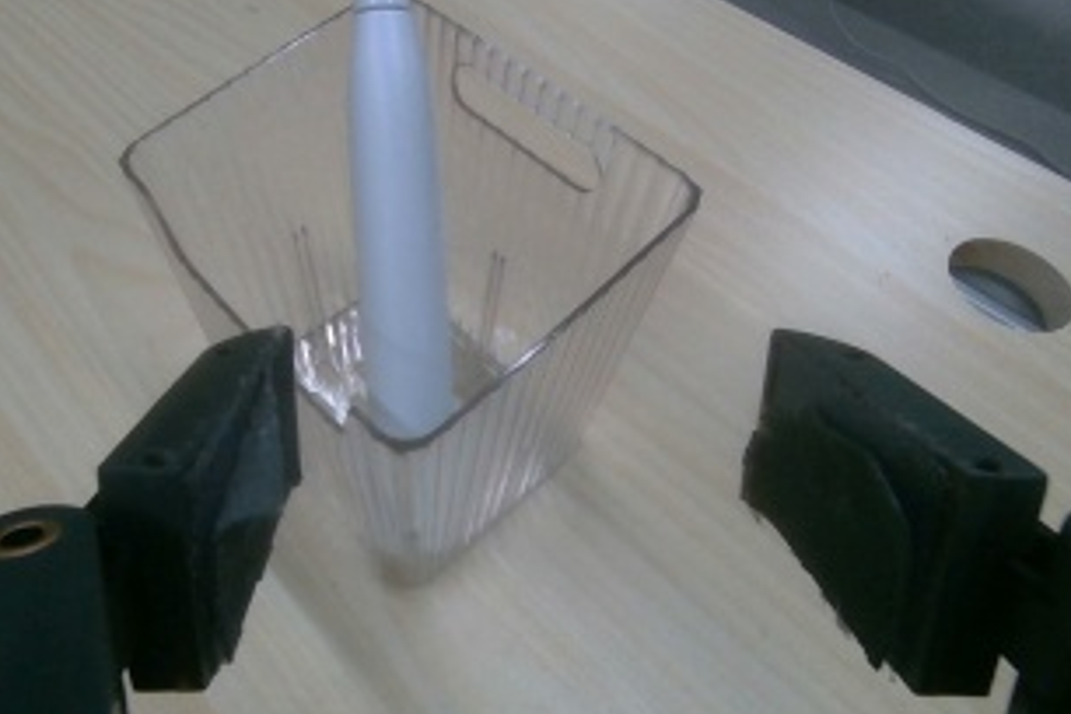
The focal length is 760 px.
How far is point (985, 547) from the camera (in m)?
0.067
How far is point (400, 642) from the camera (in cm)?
22.1
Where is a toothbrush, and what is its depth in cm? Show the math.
Position in the image: (400, 257)
Opposite edges: (353, 177), (437, 170)
Apparent span = √((437 − 353)² + (177 − 170)²) = 84 px
Physical span ≈ 2.2 cm
Depth = focal length × physical span ÷ apparent span = 760 × 2.2 ÷ 84 = 19.9 cm
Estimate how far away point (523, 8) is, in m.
0.407
